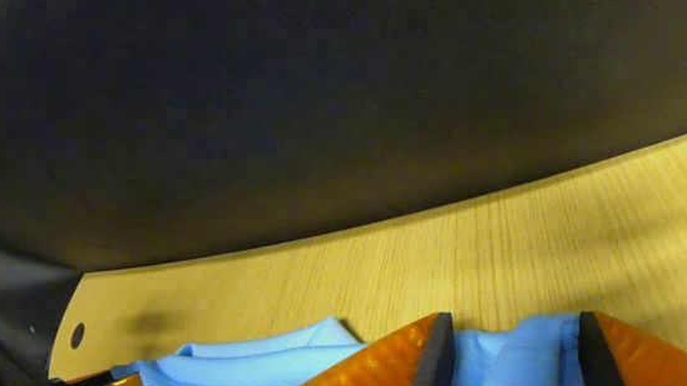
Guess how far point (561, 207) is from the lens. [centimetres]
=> 18.7
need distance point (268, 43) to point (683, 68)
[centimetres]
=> 17.7
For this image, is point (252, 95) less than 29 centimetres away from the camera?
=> yes
